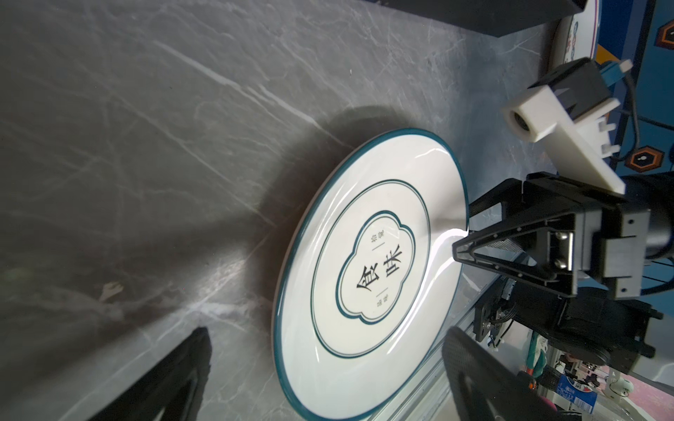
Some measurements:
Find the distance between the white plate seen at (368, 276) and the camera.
17.5 cm

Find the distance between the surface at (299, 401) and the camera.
14.7 cm

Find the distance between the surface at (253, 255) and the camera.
12.6 cm

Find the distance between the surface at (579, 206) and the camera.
15.9 cm

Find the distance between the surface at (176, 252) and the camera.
10.4 cm

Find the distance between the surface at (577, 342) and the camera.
31.0 cm

